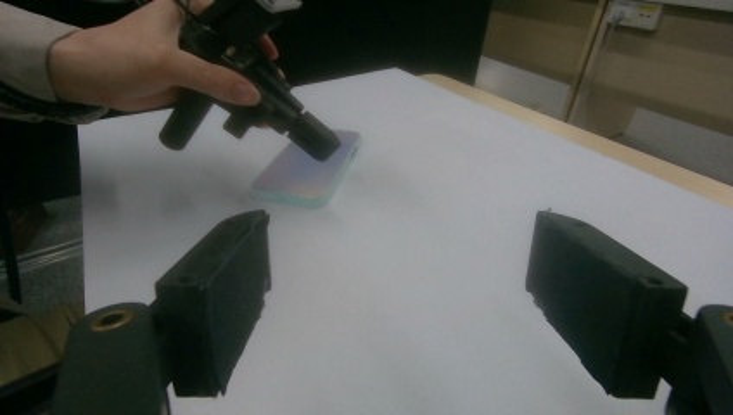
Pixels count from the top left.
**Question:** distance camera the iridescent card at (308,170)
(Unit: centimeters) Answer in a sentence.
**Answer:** From where the picture was taken, the iridescent card at (308,170) is about 38.9 cm away.

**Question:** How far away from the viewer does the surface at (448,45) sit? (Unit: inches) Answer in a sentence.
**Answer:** The surface at (448,45) has a depth from the camera of 57.3 in.

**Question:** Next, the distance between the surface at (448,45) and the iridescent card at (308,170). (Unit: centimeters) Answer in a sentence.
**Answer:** Going straight from the surface at (448,45) to the iridescent card at (308,170) covers 127.7 cm.

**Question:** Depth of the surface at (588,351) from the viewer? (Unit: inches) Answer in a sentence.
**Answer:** From where the picture was taken, the surface at (588,351) is about 3.1 in away.

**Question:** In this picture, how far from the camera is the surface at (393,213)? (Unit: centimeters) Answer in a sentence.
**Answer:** The surface at (393,213) sits 33.5 cm from the camera.

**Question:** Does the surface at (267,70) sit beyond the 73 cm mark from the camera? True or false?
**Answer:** False

